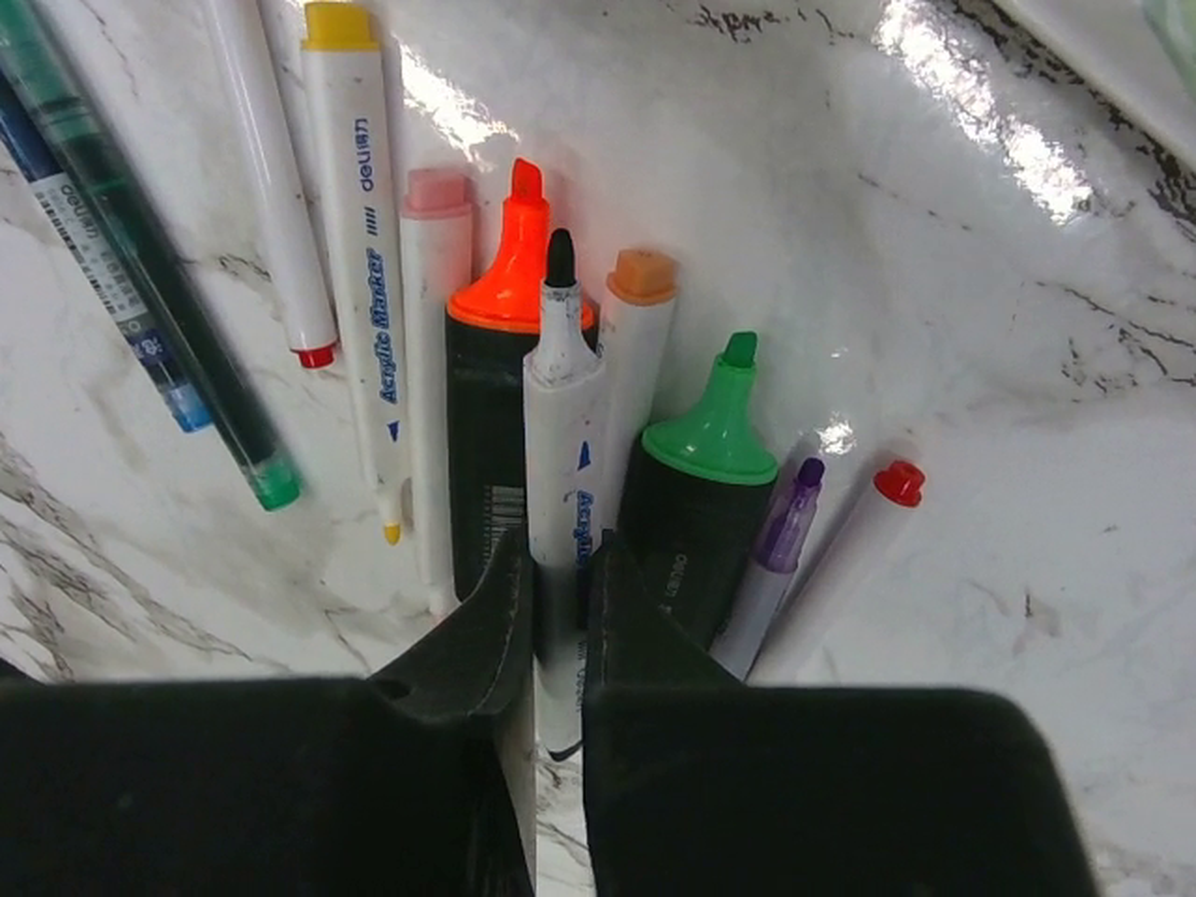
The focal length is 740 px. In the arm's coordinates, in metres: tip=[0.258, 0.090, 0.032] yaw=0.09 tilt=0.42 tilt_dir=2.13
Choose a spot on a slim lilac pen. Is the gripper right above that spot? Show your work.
Slim lilac pen: pixel (791, 512)
Where the gripper would land: (592, 498)
Gap right in the image ≈ 0.044 m
Gap up in the image ≈ 0.006 m
Image right, in the arm's axes = (cos(yaw), sin(yaw)) = (cos(0.09), sin(0.09)) = (0.996, 0.090)
Image up, in the arm's axes = (-sin(yaw), cos(yaw)) = (-0.090, 0.996)
Move = gap right × image right + gap up × image up = 0.044 × (0.996, 0.090) + 0.006 × (-0.090, 0.996) = (0.043, 0.010) m
Target = tip + move = (0.258, 0.090) + (0.043, 0.010) = (0.301, 0.100) m
Distance to move = √(0.043² + 0.010²) = 0.044 m
Lined up (within 0.02 m)? 0.044 ≥ 0.02, so no
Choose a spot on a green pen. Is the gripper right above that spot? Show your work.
Green pen: pixel (51, 94)
Where the gripper would land: (592, 498)
Gap right in the image ≈ -0.100 m
Gap up in the image ≈ 0.083 m
Image right, in the arm's axes = (cos(yaw), sin(yaw)) = (cos(0.09), sin(0.09)) = (0.996, 0.090)
Image up, in the arm's axes = (-sin(yaw), cos(yaw)) = (-0.090, 0.996)
Move = gap right × image right + gap up × image up = -0.100 × (0.996, 0.090) + 0.083 × (-0.090, 0.996) = (-0.107, 0.074) m
Target = tip + move = (0.258, 0.090) + (-0.107, 0.074) = (0.151, 0.164) m
Distance to move = √((-0.107)² + 0.074²) = 0.130 m
Lined up (within 0.02 m)? 0.130 ≥ 0.02, so no
